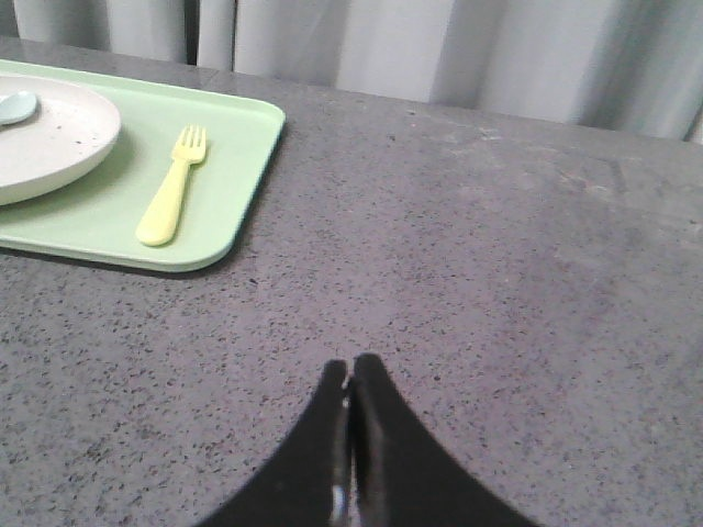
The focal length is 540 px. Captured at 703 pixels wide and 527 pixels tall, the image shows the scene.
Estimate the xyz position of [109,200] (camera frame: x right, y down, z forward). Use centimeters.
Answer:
(-16.7, -3.5, 38.1)

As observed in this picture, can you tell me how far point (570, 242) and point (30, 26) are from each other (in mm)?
624

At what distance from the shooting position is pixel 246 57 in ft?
2.00

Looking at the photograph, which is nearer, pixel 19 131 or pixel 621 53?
pixel 19 131

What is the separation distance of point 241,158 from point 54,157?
5.49 inches

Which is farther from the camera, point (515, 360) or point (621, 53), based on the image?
point (621, 53)

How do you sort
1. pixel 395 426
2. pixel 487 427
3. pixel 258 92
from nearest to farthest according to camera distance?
pixel 395 426 → pixel 487 427 → pixel 258 92

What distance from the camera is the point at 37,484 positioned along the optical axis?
8.63 inches

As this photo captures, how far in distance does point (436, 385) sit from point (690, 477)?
0.12 meters

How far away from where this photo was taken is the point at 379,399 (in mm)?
93

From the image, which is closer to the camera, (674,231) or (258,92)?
(674,231)

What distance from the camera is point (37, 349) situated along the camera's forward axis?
10.76 inches

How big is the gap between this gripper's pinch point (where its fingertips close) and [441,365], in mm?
190

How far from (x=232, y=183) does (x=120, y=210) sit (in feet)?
0.27

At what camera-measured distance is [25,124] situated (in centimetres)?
44.9

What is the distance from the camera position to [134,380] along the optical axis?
265mm

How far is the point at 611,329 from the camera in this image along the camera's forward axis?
339 mm

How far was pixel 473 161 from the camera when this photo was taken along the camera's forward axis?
507 mm

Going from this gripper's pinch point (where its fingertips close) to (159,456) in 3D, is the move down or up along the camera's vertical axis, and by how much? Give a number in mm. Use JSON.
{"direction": "down", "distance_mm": 57}

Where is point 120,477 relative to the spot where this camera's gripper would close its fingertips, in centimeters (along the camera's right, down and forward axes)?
(-9.7, 6.2, 11.0)

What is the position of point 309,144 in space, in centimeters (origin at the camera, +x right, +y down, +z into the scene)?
(-3.6, -9.7, 49.4)

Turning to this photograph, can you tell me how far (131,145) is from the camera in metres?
0.45

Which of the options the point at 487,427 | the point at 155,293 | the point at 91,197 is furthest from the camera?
the point at 91,197

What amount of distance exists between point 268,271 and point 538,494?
0.636ft

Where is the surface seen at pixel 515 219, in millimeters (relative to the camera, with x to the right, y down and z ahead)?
(134, -25, 434)

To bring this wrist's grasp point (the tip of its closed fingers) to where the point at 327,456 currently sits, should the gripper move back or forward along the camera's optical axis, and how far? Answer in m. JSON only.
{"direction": "back", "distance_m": 0.040}

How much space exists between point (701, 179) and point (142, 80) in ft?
1.87
